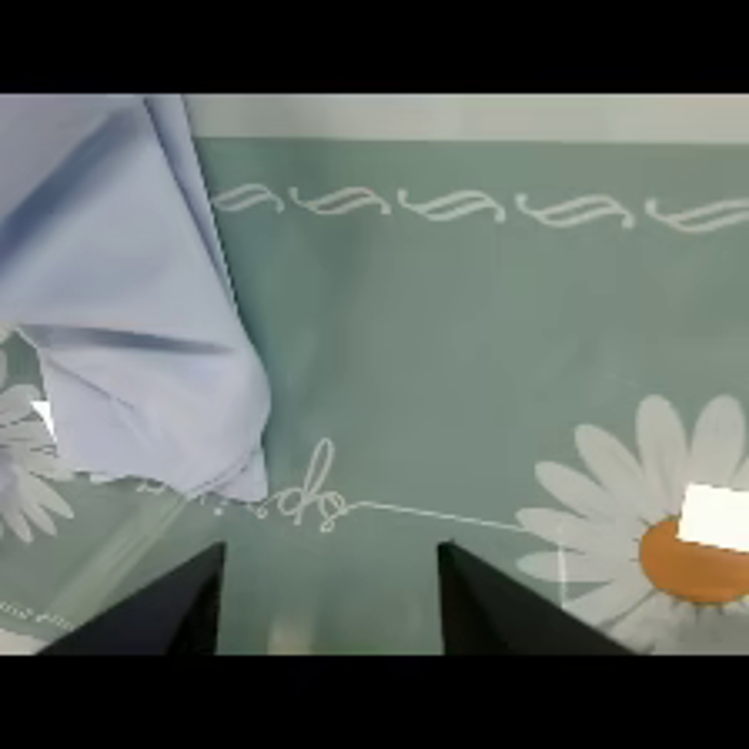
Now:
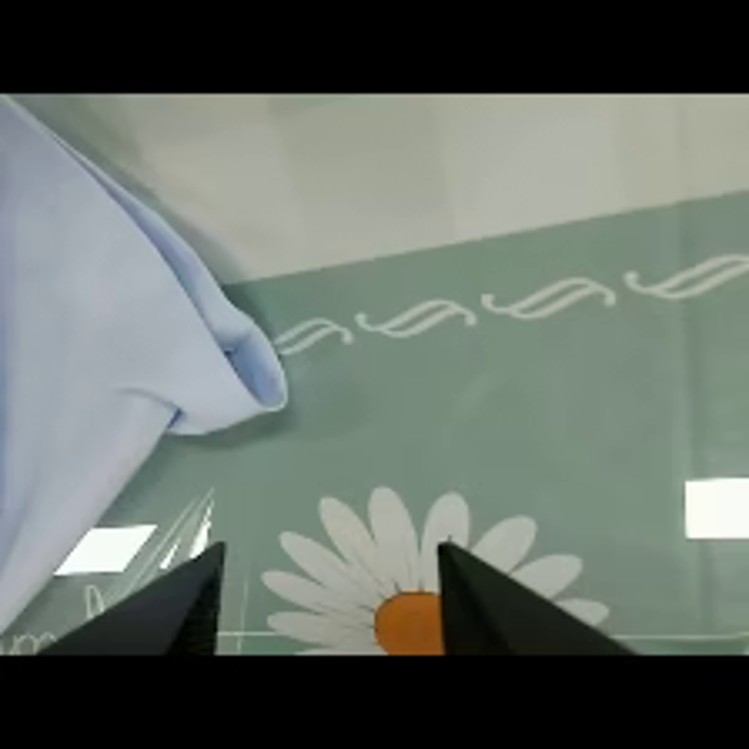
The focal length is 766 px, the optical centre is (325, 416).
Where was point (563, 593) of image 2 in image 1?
out of view
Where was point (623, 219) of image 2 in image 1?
out of view
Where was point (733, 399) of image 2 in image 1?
out of view
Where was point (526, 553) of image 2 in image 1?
out of view
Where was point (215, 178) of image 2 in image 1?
out of view
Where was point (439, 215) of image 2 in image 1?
out of view
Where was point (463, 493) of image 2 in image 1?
out of view
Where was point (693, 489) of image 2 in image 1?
out of view
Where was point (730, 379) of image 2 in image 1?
out of view
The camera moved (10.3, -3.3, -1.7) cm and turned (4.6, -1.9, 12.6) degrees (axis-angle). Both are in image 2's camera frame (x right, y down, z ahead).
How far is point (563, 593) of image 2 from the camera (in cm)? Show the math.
Same point in image 1: out of view, so can't triangulate
Depth ≈ 25.3 cm
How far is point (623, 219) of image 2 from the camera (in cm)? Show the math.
Same point in image 1: out of view, so can't triangulate
Depth ≈ 19.9 cm
